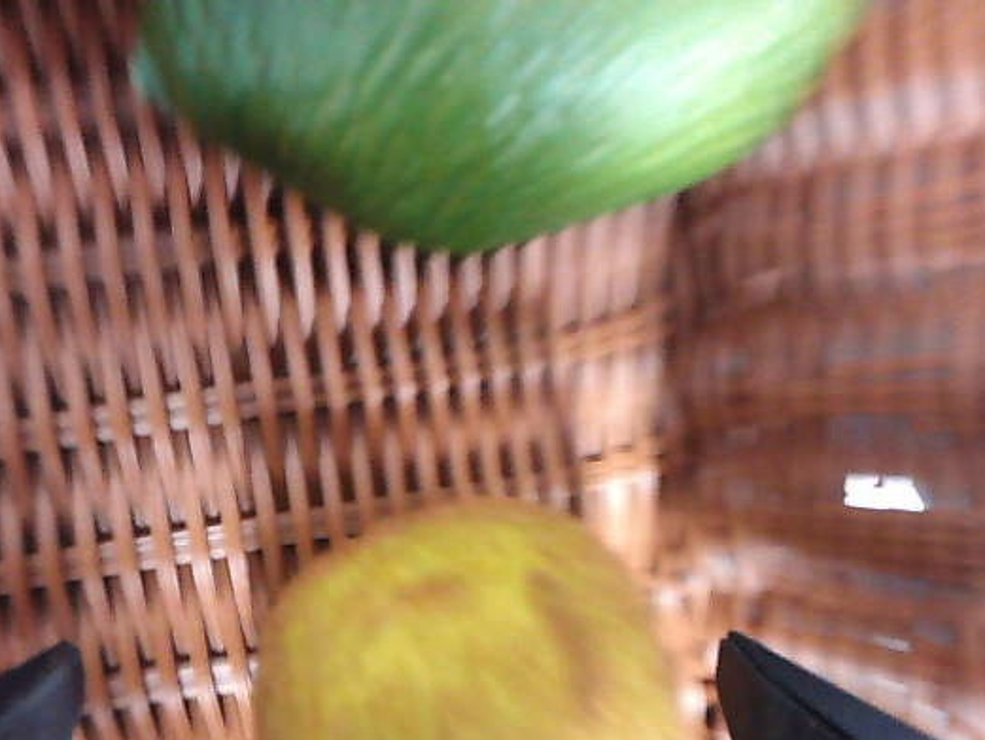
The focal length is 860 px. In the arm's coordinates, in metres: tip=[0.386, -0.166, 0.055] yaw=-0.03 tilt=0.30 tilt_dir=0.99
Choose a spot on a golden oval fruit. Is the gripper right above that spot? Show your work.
Golden oval fruit: at (477, 731)
Spot straight below the gripper: (410, 661)
Offset right in the image: about 0.002 m
Offset up in the image: about 0.003 m
Image right, in the arm's axes = (cos(yaw), sin(yaw)) = (cos(-0.03), sin(-0.03)) = (1.000, -0.030)
Image up, in the arm's axes = (-sin(yaw), cos(yaw)) = (0.030, 1.000)
Move = offset right * image right + offset up * image up = 0.002 * (1.000, -0.030) + 0.003 * (0.030, 1.000) = (0.002, 0.003) m
New position = tip + move = (0.386, -0.166) + (0.002, 0.003) = (0.388, -0.163) m
Distance to move = sqrt(0.002^2 + 0.003^2) = 0.004 m
Lined up (within 0.02 m)? 0.004 < 0.02, so yes
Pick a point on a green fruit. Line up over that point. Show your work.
Green fruit: at (492, 105)
Spot straight below the gripper: (410, 661)
Offset right in the image: about 0.004 m
Offset up in the image: about 0.069 m
Image right, in the arm's axes = (cos(yaw), sin(yaw)) = (cos(-0.03), sin(-0.03)) = (1.000, -0.030)
Image up, in the arm's axes = (-sin(yaw), cos(yaw)) = (0.030, 1.000)
Move = offset right * image right + offset up * image up = 0.004 * (1.000, -0.030) + 0.069 * (0.030, 1.000) = (0.006, 0.069) m
New position = tip + move = (0.386, -0.166) + (0.006, 0.069) = (0.392, -0.097) m
Distance to move = sqrt(0.006^2 + 0.069^2) = 0.069 m
Lined up to begin with (within 0.02 m)? 0.069 >= 0.02, so no
